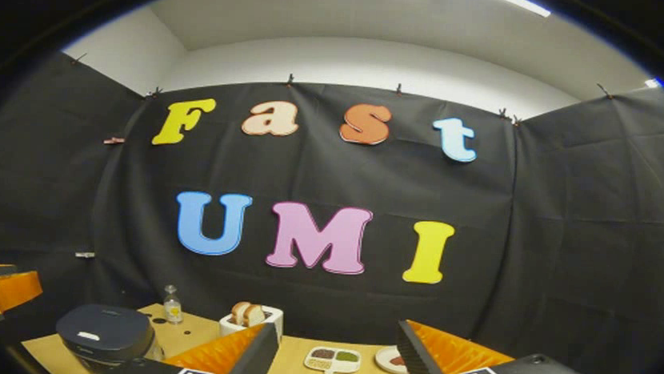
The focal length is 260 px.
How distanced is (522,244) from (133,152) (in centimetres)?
177.8

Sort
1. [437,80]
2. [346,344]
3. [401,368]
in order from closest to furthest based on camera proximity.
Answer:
[401,368] → [346,344] → [437,80]

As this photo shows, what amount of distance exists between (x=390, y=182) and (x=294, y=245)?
1.444 ft

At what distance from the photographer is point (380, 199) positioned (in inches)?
35.94

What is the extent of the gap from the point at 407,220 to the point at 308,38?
4.146ft

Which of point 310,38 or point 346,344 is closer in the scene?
point 346,344

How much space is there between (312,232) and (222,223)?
361mm

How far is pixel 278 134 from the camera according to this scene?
3.269 feet

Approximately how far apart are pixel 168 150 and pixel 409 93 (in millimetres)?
1104

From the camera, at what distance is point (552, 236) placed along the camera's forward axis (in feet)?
2.307

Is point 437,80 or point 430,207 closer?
point 430,207

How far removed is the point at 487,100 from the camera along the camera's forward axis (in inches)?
43.92

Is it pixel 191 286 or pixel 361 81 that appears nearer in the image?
pixel 191 286

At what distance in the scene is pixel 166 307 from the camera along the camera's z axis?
711mm

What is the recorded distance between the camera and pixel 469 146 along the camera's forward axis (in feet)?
3.144

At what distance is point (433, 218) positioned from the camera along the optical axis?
2.933ft

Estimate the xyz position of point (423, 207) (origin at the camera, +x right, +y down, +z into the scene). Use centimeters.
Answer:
(34.3, 8.1, 90.3)

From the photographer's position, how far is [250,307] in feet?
1.982

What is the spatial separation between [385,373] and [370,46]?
1769 mm

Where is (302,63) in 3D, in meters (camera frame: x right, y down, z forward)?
(-0.157, -0.761, 1.220)

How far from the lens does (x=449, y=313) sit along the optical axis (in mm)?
809

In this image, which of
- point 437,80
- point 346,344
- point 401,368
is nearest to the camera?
point 401,368

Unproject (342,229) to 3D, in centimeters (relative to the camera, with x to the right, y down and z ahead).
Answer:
(3.9, 17.2, 89.4)
